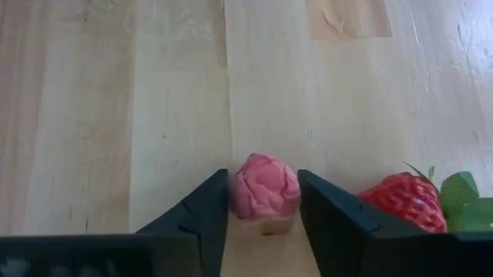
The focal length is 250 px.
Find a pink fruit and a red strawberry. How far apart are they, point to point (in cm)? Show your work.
Pink fruit: at (266, 193), depth ≈ 9.0 cm
Red strawberry: at (406, 201), depth ≈ 8.8 cm
Difference across the image ≈ 5.0 cm
Depth difference = 9.0 - 8.8 = 0.2 cm
Total distance = sqrt(difference across the image^2 + depth difference^2) = sqrt(5.0^2 + 0.2^2) = 5.0 cm
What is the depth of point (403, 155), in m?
0.113
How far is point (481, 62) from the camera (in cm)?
12.3
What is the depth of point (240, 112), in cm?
11.6
